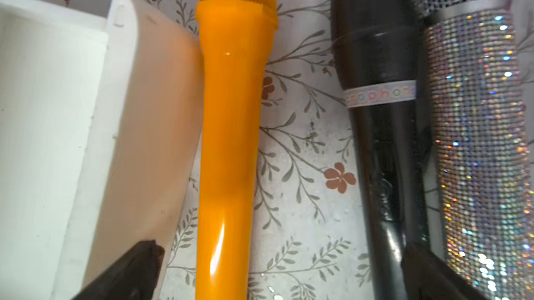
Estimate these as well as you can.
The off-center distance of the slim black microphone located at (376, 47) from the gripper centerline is 48 mm right.
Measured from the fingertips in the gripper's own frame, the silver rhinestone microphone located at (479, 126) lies 98 mm right, 25 mm up and 49 mm forward.
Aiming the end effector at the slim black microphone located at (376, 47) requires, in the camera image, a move up.
